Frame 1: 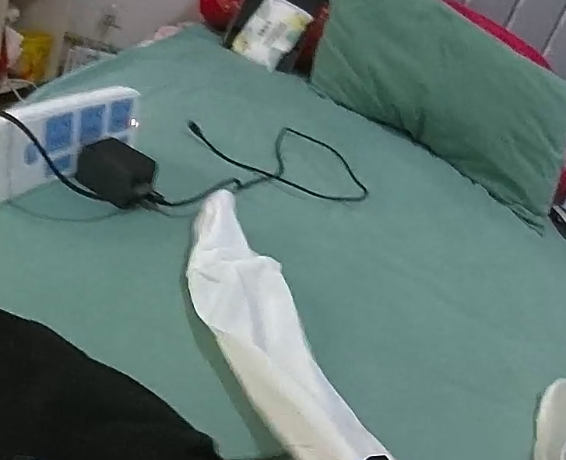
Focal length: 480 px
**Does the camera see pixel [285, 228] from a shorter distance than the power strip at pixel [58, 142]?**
No

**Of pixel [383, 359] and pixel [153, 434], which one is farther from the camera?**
Pixel [383, 359] is farther.

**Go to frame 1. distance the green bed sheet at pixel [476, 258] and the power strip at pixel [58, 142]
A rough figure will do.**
Approximately 57 cm.

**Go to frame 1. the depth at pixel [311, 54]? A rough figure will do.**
The camera is 111 cm from pixel [311, 54].

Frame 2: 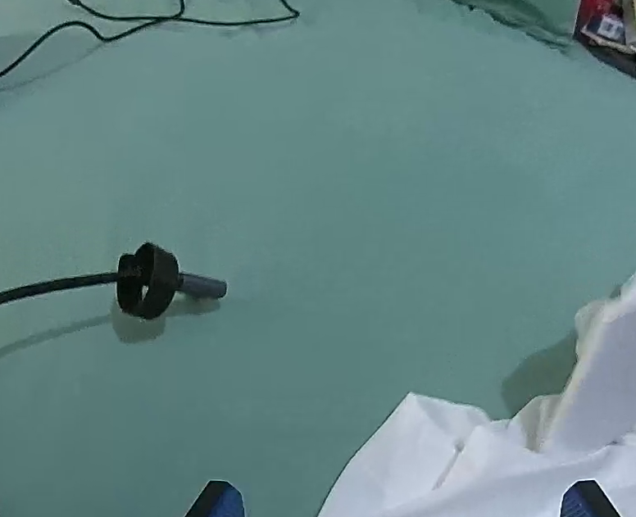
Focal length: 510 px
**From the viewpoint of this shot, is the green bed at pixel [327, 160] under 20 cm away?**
No

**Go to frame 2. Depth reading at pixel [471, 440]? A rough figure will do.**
Depth: 17 cm.

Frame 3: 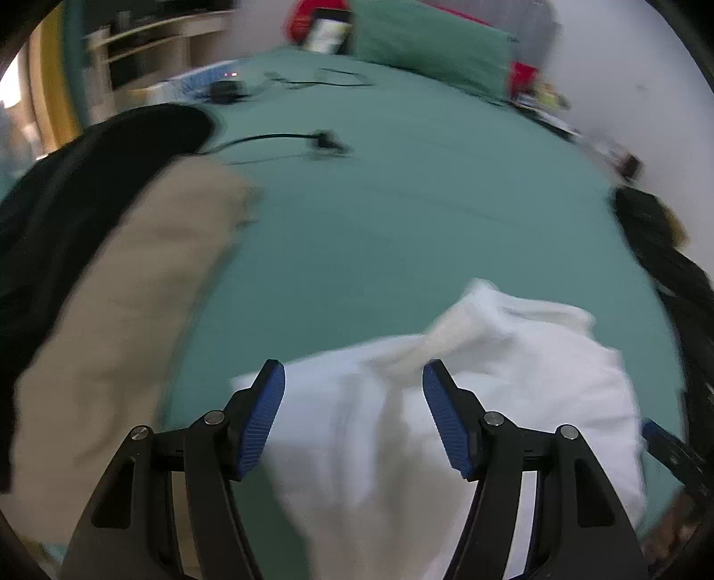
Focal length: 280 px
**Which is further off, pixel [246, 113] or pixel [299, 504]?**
The more distant is pixel [246, 113].

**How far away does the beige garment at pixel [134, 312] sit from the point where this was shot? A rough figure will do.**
Its depth is about 11 cm.

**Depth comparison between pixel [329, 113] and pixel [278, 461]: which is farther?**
Pixel [329, 113] sits farther back.

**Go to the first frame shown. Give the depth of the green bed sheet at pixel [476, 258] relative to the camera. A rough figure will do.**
Its depth is about 67 cm.

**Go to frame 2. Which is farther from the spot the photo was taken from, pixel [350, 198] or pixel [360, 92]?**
Pixel [360, 92] is more distant.

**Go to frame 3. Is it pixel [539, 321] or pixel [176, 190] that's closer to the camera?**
Closer: pixel [176, 190]

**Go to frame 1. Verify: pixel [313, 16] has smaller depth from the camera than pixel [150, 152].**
No

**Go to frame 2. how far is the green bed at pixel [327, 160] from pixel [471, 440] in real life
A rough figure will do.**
approx 20 cm

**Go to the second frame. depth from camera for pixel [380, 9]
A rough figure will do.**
Maybe 64 cm.

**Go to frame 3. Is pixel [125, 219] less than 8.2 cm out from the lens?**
No

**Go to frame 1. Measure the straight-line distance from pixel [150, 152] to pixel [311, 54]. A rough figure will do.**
Just about 72 cm.

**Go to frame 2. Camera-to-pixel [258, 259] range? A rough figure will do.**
It's about 24 cm away.

